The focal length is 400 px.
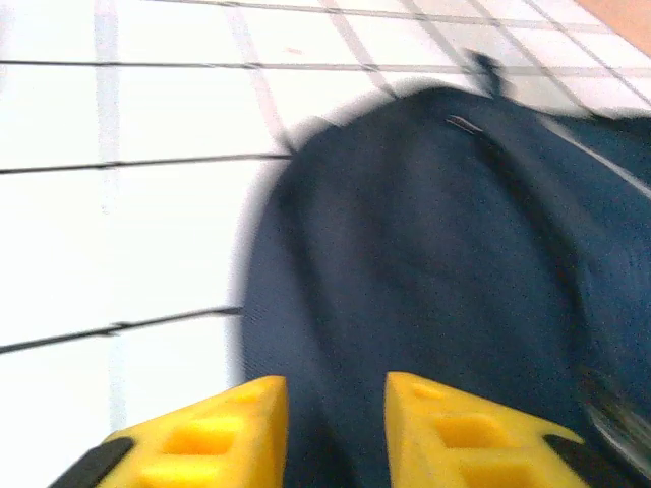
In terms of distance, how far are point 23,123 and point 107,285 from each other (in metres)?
0.123

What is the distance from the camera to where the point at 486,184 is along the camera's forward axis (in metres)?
0.230

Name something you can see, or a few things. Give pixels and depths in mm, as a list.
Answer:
- smooth navy fabric (427, 254): 194 mm

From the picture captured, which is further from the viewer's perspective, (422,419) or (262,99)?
(262,99)

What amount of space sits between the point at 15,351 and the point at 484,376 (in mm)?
186

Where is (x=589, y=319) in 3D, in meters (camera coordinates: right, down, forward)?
(0.118, 0.032, 0.177)

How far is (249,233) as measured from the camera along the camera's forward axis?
0.207 meters

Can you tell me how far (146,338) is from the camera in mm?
168

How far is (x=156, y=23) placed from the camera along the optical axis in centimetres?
31.5

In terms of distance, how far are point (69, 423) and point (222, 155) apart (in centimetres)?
15.7

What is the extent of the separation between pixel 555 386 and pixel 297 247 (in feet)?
0.406

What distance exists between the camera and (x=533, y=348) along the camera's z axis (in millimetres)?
170

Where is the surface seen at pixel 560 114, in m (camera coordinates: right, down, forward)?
(0.206, -0.117, 0.347)

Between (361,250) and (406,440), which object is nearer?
(406,440)

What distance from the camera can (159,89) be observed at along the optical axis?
0.266m

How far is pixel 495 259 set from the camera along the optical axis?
7.77 inches

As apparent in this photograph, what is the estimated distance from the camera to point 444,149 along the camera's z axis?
0.802 feet

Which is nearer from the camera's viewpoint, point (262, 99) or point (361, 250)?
point (361, 250)
